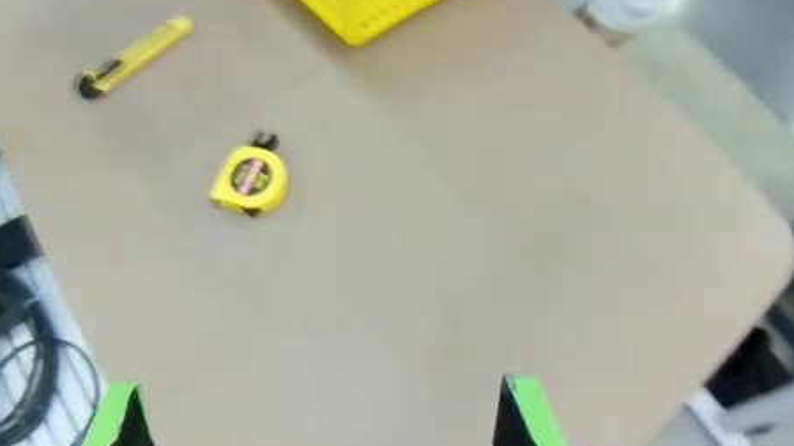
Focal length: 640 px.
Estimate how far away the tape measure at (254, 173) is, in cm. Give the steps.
Physical size: about 6.8 cm
Endpoints: (225, 159), (287, 190)
Apparent size = sqrt((287 - 225)^2 + (190 - 159)^2) = 69 px
Depth = focal length * physical size / apparent size = 640 * 6.8 / 69 = 63.1 cm
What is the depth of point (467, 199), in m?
0.558
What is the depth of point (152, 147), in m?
0.670
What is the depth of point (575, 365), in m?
0.472
